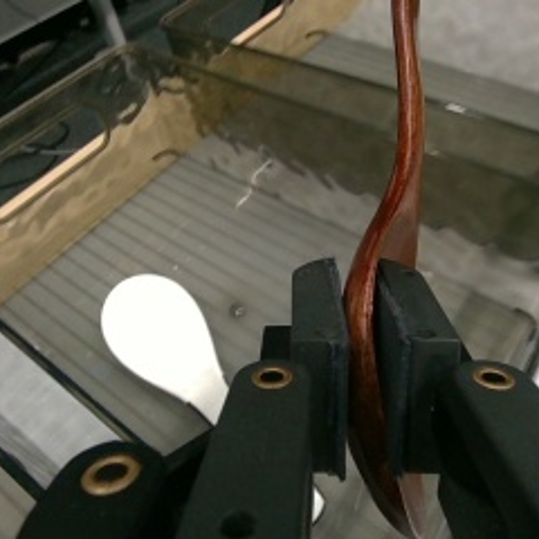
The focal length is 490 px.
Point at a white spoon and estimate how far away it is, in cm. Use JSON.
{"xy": [158, 335], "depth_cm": 22.3}
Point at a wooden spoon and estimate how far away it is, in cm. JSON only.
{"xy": [398, 212], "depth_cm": 10.5}
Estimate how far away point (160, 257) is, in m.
0.273
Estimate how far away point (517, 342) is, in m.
0.225
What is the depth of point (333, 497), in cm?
18.9
